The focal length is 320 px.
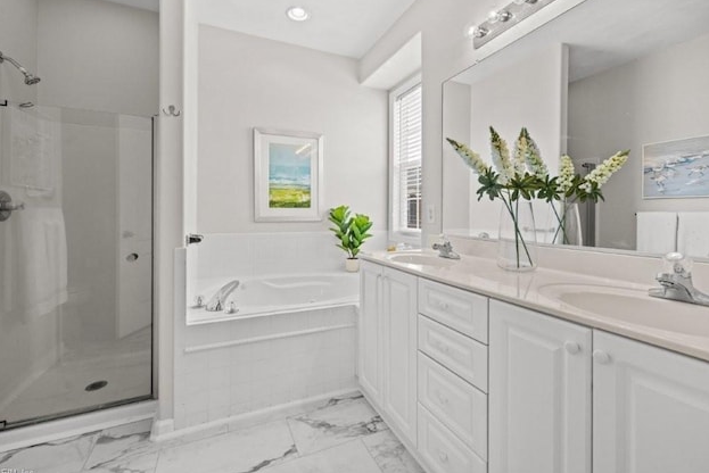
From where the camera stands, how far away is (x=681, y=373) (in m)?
0.59

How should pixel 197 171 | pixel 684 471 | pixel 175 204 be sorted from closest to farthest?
pixel 684 471, pixel 175 204, pixel 197 171

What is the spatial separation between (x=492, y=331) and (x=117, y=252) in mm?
2097

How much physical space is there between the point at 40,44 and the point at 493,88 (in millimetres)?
2830

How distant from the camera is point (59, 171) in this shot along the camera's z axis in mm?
1868

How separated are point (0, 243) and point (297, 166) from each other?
6.36 ft

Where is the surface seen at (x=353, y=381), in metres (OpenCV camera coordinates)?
(-0.01, 0.91, 2.04)

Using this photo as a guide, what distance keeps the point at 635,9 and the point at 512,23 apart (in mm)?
572

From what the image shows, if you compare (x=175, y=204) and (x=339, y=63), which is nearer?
(x=175, y=204)

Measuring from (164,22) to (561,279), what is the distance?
7.22 ft

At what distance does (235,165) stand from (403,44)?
1.65 meters

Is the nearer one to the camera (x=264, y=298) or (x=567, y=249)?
(x=567, y=249)

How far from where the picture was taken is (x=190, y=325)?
1.68 metres

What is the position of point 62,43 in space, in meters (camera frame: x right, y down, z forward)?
(-1.92, -1.27, 2.15)

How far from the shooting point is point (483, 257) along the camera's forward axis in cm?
178

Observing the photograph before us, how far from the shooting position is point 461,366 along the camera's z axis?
1.12 meters

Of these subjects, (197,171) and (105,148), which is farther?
(197,171)

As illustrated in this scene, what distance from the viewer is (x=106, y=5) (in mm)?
2255

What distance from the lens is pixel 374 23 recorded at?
8.48 feet

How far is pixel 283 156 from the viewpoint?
290 centimetres

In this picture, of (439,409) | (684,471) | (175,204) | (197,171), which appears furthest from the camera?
(197,171)

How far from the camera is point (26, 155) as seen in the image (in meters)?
1.80

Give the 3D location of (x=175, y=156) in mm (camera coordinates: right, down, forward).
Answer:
(-935, -420, 1709)
